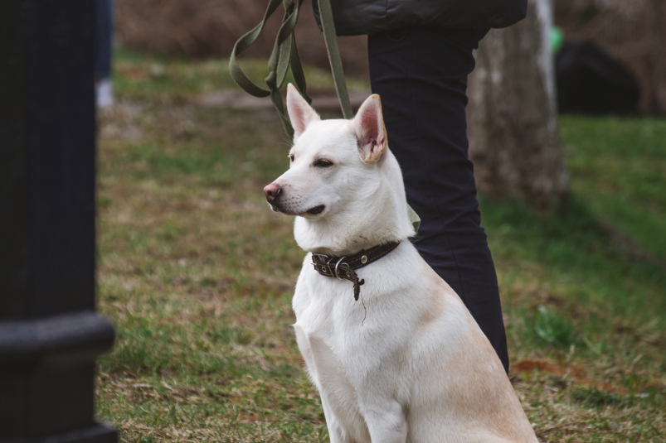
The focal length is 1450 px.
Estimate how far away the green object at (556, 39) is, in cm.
2087.5
